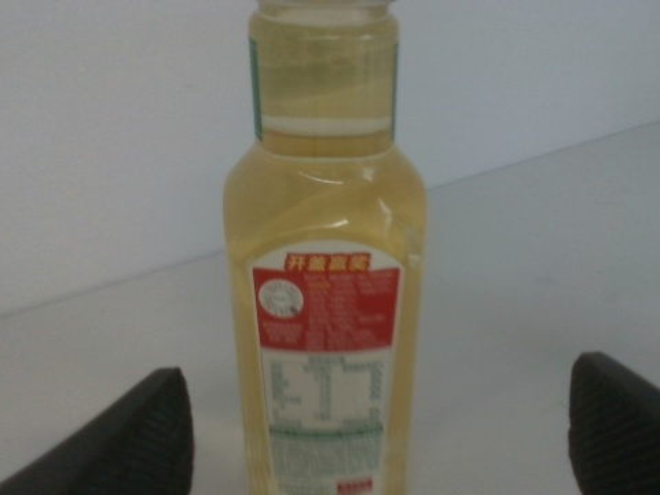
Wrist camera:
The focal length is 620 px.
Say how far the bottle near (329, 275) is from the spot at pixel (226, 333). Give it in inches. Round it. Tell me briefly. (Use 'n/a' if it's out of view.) ~7 in
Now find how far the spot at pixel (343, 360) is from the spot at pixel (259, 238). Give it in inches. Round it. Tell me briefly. Around 2 in.
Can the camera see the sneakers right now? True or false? False
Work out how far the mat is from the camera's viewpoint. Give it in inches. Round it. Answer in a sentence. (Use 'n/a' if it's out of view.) n/a
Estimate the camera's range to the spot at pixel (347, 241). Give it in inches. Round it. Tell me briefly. 7 in from the camera.
